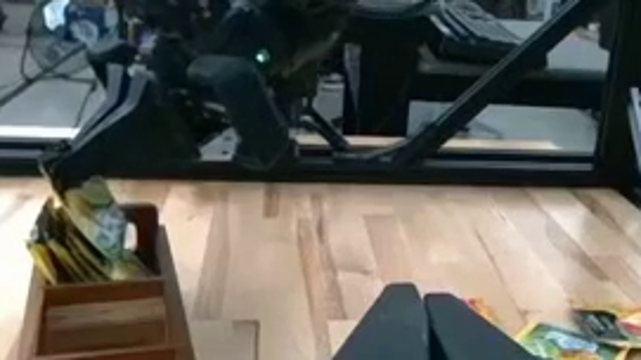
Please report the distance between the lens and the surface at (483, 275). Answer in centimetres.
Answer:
53.4 cm
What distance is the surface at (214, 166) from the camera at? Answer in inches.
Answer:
27.1 in
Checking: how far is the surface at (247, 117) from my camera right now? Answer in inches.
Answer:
16.8 in
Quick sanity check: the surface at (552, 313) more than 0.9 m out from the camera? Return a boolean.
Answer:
false
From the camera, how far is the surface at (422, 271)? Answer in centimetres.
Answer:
53.9 cm
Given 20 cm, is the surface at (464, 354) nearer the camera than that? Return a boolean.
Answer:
true
